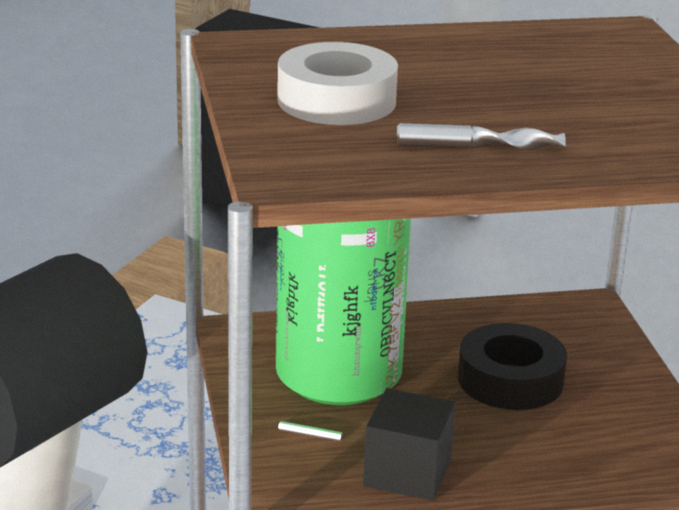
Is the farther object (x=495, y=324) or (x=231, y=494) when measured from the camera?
(x=495, y=324)

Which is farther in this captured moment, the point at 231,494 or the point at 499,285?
the point at 499,285

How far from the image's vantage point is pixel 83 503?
128.1 centimetres

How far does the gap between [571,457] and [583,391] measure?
63 mm

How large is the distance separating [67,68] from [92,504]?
108.88 inches

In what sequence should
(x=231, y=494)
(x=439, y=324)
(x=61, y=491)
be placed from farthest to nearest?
(x=439, y=324)
(x=61, y=491)
(x=231, y=494)

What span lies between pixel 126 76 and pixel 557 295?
3.079 m

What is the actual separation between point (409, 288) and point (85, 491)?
68.95 inches

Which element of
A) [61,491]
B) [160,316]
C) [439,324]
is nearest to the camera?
[61,491]

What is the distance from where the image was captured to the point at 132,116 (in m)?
3.677

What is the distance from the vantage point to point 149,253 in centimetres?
226.7

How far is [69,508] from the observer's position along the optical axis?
1.263 metres

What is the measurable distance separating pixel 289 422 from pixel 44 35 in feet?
11.435

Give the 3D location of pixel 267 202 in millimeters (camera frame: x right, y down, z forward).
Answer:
(-30, -22, 638)

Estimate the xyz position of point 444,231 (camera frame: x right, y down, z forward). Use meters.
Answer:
(0.217, -0.048, 3.204)

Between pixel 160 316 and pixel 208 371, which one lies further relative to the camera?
pixel 160 316

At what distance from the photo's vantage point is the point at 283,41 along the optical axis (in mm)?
801

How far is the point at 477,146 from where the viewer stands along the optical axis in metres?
0.690

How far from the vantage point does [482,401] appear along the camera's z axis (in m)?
0.821

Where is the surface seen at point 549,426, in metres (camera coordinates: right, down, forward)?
(0.109, 0.089, 0.803)

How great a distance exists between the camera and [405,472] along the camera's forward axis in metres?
0.742

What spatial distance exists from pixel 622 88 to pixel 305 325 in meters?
0.197

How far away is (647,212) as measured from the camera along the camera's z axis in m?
3.313
